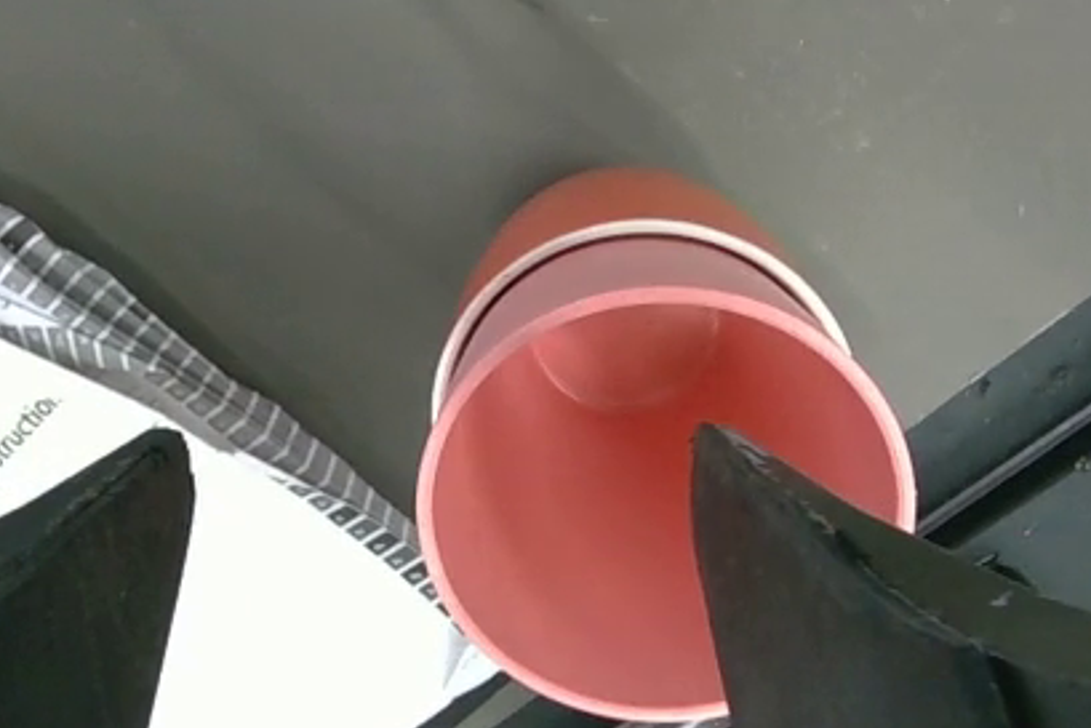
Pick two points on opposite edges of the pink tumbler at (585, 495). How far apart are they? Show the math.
Real span ≈ 8.7 cm
Opposite edges: (459, 619), (807, 280)
Apparent span = sqrt((807 - 459)^2 + (619 - 280)^2) = 486 px
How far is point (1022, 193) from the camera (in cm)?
27.7
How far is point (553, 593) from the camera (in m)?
0.201
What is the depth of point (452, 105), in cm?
28.7
